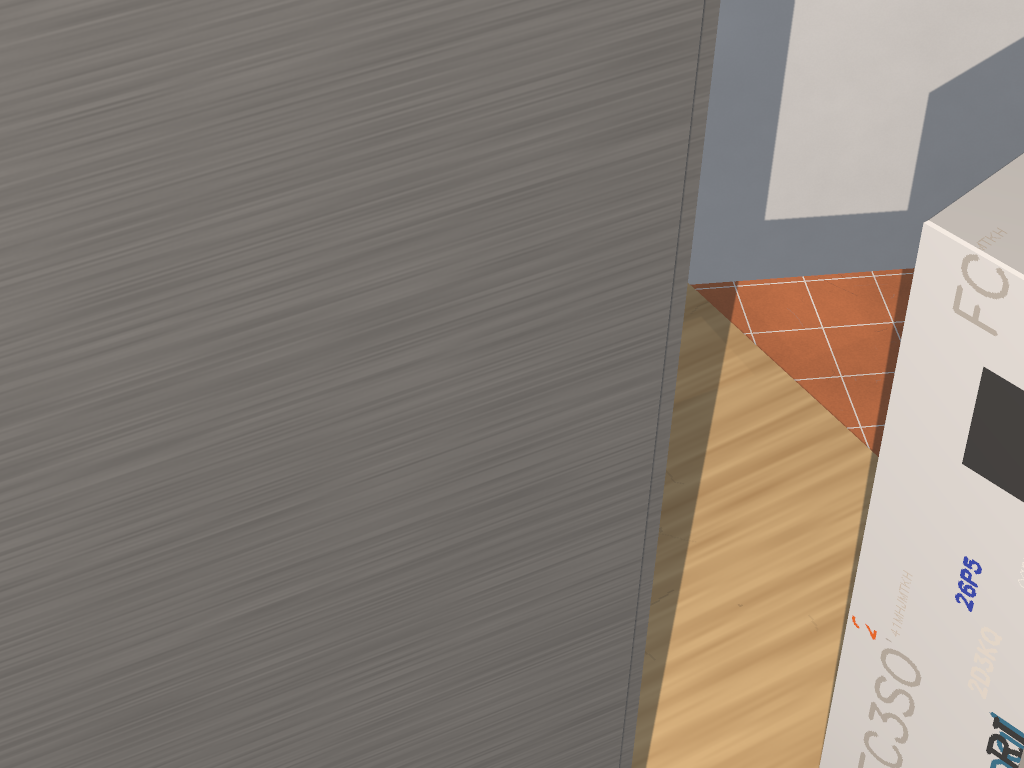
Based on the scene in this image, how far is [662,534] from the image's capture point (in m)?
0.851

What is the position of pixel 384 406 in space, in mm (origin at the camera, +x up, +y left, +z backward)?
(-5, 26, -529)

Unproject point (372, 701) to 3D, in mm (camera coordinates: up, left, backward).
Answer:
(-72, 31, -588)

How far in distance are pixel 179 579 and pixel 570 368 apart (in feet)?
0.305

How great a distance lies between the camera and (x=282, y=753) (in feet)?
1.914

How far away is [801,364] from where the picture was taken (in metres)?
0.918

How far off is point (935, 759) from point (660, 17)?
30.4 cm

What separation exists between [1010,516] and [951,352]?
4.7 cm

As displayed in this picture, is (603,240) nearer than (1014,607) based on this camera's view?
Yes

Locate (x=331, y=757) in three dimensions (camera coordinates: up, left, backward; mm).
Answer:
(-85, 41, -593)

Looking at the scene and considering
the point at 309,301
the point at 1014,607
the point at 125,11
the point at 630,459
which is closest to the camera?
the point at 125,11

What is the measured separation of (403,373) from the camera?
526mm

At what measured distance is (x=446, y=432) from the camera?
543 millimetres

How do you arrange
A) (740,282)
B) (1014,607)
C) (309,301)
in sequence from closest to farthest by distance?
(309,301)
(1014,607)
(740,282)

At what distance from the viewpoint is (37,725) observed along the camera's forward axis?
0.536m

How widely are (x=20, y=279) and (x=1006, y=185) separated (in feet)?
0.922

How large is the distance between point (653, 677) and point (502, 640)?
21.4 centimetres

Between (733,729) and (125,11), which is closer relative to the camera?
(125,11)

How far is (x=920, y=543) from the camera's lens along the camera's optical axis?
69.2 centimetres

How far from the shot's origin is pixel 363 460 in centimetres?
53.6

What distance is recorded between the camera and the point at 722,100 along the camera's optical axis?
46.25 inches

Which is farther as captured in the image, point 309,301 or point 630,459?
point 630,459

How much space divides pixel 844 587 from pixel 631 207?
33.4cm
